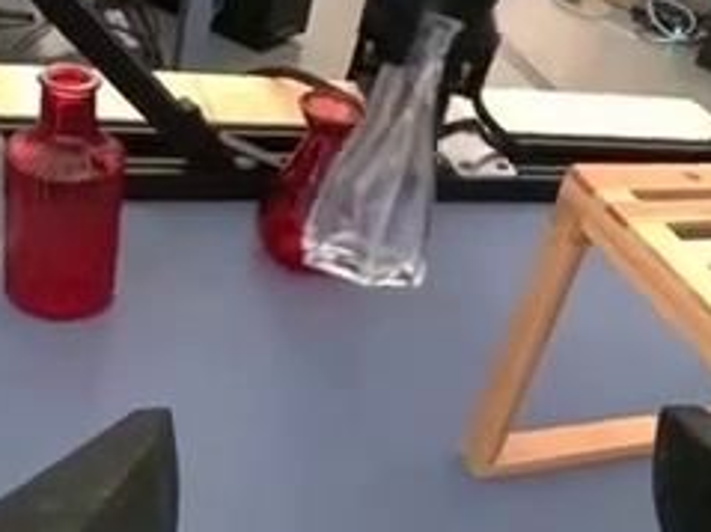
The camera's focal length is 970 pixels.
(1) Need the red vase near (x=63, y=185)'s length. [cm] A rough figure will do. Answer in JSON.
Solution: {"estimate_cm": 13}
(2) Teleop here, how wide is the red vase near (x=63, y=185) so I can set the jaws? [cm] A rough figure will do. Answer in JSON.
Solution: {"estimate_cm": 6}
